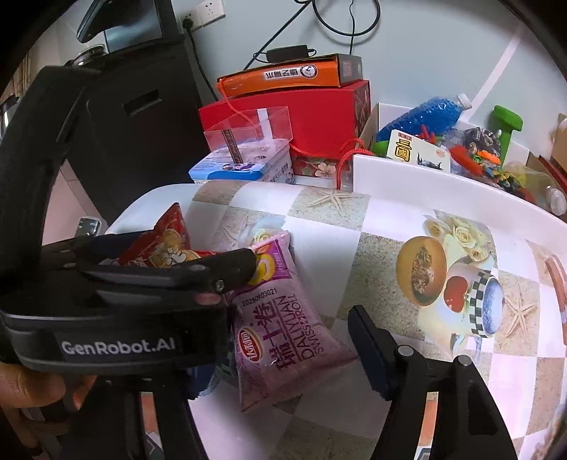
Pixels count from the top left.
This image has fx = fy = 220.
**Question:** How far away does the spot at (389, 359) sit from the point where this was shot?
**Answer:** approximately 69 mm

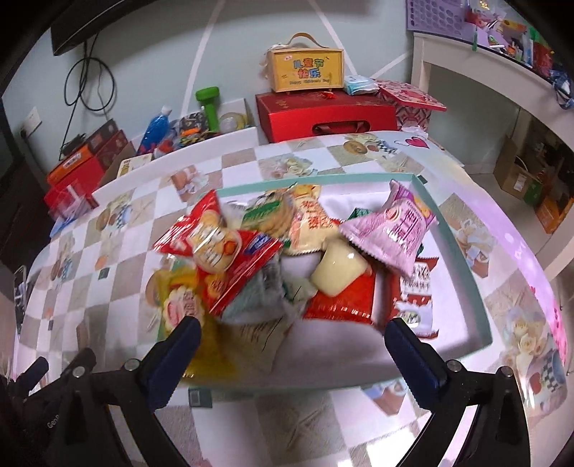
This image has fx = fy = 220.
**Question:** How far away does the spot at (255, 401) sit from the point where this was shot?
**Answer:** approximately 152 mm

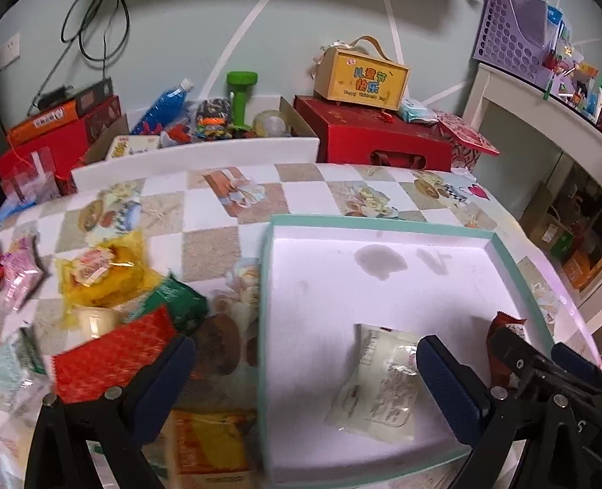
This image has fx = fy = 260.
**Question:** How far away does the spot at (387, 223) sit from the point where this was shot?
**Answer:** approximately 270 mm

